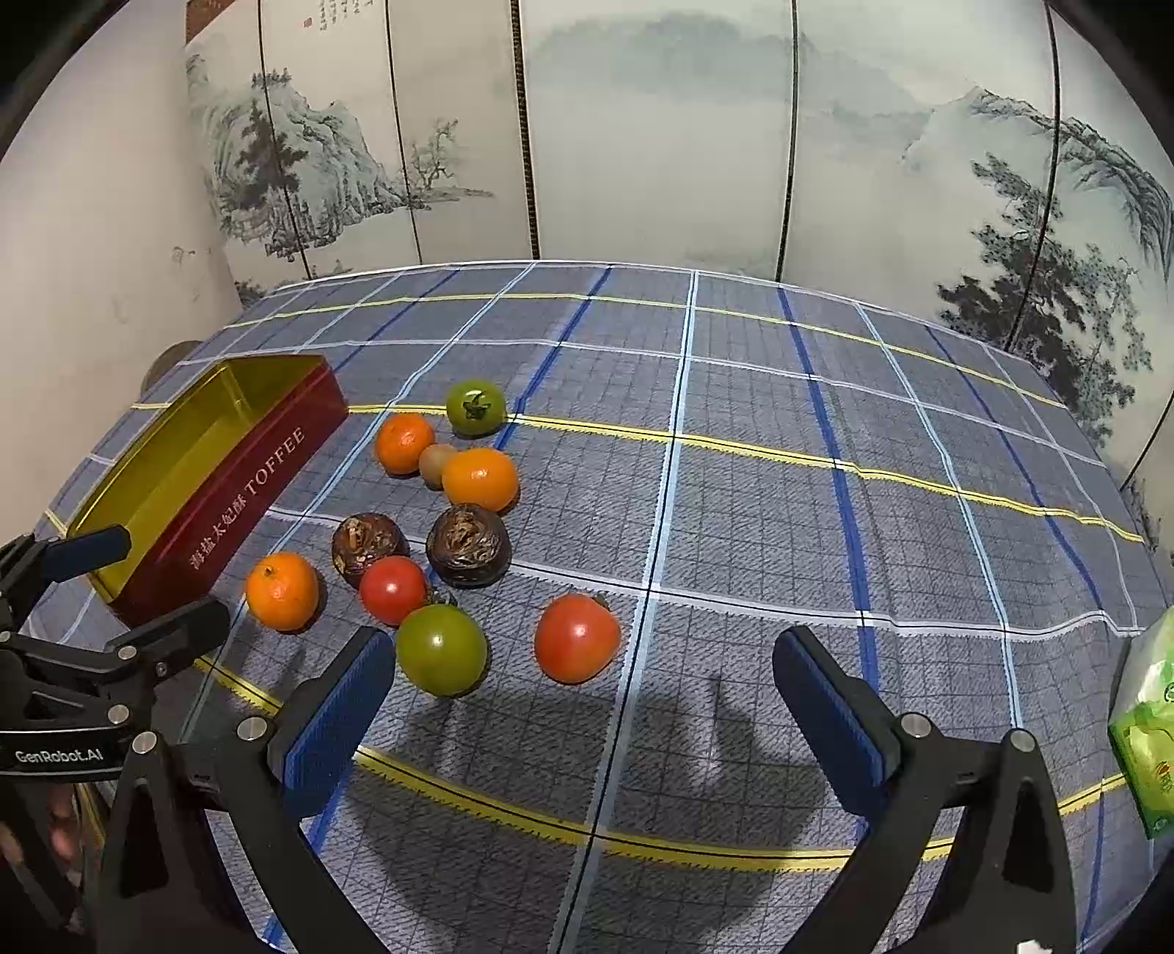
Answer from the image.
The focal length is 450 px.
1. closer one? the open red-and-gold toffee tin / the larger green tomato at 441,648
The larger green tomato
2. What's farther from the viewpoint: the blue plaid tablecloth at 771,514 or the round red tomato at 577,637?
The blue plaid tablecloth
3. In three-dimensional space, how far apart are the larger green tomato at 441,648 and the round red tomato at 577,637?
~0.05m
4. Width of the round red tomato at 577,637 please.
~0.04m
